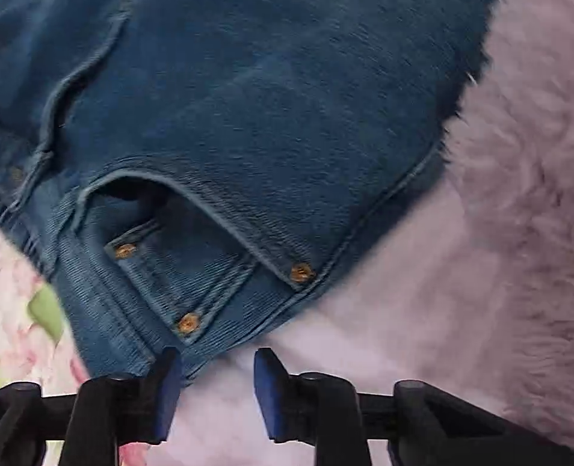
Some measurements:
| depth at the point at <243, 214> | 17.6 centimetres |
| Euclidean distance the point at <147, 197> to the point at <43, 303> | 9.8 centimetres |
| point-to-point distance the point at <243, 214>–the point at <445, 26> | 11.4 centimetres |
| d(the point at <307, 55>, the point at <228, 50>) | 3.9 centimetres |
